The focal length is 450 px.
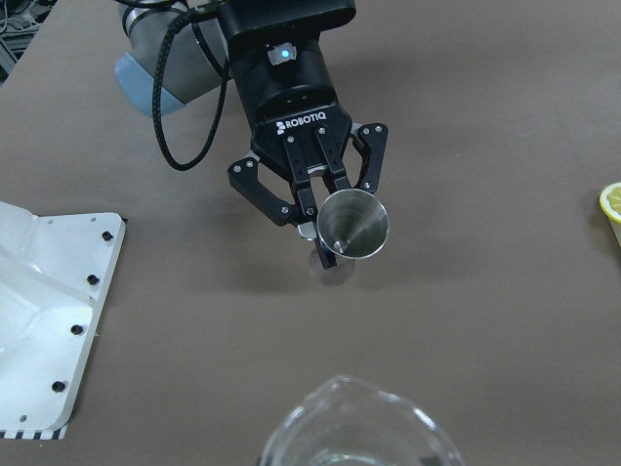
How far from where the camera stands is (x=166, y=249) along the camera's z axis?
0.553m

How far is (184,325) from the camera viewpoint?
1.618 ft

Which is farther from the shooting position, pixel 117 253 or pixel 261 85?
pixel 117 253

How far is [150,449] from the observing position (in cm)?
42.7

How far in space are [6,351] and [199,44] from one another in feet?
1.257

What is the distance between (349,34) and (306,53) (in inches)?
17.49

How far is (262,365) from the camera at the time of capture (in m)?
0.457

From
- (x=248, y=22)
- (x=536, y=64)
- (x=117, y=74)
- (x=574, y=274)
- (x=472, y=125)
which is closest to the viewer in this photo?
(x=248, y=22)

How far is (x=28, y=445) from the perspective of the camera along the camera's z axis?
44.4 centimetres

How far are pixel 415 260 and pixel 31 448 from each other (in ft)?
1.423

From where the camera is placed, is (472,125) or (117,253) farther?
(472,125)

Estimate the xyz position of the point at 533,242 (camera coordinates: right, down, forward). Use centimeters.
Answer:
(24.4, 1.1, 49.2)

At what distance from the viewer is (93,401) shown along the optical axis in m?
0.460

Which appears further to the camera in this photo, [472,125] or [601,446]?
[472,125]

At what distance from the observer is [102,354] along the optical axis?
48.7cm

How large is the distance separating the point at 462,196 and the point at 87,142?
1.788ft

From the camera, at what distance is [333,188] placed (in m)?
0.358

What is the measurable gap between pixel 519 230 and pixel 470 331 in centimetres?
13.7

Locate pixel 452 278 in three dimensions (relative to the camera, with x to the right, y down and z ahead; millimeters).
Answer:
(152, 49, 482)

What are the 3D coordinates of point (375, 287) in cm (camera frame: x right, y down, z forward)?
(7.0, 5.9, 48.8)

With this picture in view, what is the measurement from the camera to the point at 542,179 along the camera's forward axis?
1.762 ft

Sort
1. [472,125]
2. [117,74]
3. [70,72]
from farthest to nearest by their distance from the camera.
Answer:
[70,72] > [472,125] > [117,74]

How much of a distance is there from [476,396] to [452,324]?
70 millimetres
